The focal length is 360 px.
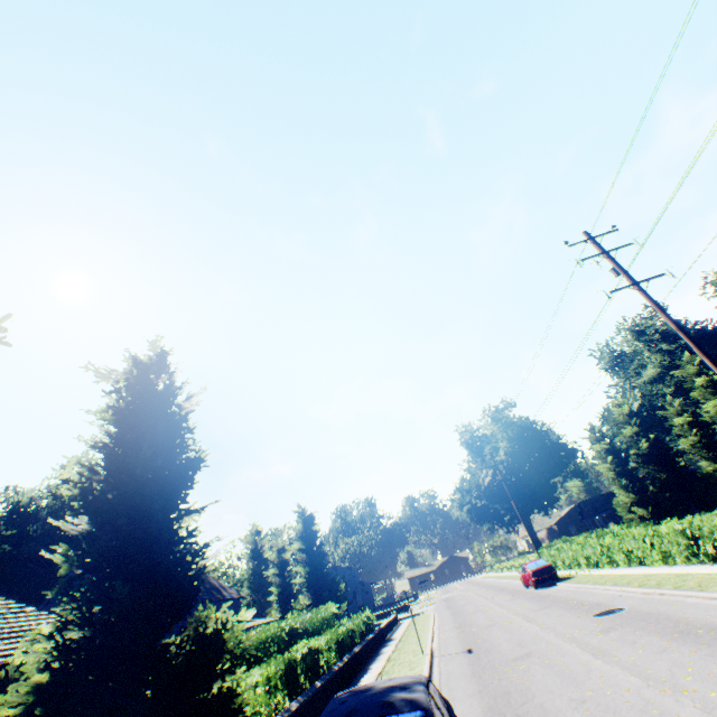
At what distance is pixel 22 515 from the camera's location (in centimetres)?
4356

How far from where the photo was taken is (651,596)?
13.0 m

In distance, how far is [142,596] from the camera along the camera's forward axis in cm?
723

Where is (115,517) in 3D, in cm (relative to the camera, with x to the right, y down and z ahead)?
(-537, 351, 794)

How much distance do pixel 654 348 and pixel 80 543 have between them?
211 feet

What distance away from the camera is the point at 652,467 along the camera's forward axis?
1550 inches

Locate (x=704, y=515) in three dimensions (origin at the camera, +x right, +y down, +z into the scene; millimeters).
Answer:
(13648, 6215, 14156)

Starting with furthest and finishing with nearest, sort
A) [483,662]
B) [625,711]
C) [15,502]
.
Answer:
1. [15,502]
2. [483,662]
3. [625,711]

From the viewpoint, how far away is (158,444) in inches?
379

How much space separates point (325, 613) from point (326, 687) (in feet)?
31.7

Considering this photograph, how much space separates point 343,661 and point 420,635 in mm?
7880

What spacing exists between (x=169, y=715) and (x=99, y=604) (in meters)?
2.28

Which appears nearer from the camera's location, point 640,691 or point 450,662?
point 640,691

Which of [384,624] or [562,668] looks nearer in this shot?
[562,668]

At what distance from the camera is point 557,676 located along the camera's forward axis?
841 centimetres

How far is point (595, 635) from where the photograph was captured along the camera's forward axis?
10516 mm

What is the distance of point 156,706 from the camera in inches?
256

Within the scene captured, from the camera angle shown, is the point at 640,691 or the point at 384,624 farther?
the point at 384,624

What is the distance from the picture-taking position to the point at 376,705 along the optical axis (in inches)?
161

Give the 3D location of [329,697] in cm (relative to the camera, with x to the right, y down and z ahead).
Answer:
(-97, 1150, 1216)

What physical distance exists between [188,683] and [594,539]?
2653 cm

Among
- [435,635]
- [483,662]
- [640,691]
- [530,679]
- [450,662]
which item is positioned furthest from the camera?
[435,635]

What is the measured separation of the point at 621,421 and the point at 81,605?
50152 mm
